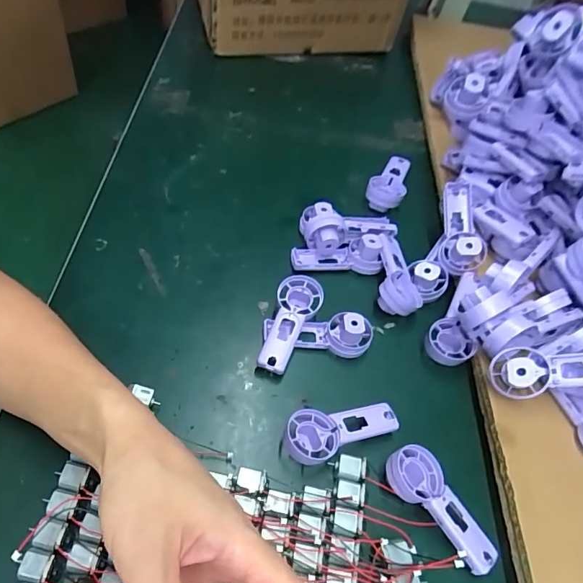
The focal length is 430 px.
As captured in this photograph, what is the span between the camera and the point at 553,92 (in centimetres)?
46.0

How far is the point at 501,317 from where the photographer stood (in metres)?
0.375

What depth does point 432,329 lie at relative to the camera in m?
0.402

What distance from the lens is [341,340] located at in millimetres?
386

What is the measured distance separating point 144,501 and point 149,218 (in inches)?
13.46

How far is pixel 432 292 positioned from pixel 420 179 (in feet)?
0.769

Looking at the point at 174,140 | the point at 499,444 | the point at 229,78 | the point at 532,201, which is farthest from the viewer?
the point at 229,78

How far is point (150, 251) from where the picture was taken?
42.7cm

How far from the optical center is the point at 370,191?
51.4cm

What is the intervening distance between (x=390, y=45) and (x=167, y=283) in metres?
0.577

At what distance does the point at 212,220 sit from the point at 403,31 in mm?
577

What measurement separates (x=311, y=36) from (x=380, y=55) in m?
0.122

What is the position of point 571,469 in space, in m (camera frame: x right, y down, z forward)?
(0.202, 0.135, 0.330)

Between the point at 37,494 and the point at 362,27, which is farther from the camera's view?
the point at 362,27

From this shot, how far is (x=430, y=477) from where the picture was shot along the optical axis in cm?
31.4

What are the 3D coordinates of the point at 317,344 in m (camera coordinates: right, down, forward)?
(0.020, 0.051, 0.386)

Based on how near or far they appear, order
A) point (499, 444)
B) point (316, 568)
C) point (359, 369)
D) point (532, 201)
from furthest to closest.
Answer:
point (532, 201), point (359, 369), point (499, 444), point (316, 568)

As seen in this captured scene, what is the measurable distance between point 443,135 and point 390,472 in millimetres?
468

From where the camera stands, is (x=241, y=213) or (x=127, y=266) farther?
(x=241, y=213)

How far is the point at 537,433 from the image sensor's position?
34.6 centimetres

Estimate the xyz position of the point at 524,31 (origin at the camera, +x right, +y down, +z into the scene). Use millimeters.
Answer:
(236, -261, 561)

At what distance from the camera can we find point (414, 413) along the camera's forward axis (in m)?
0.373
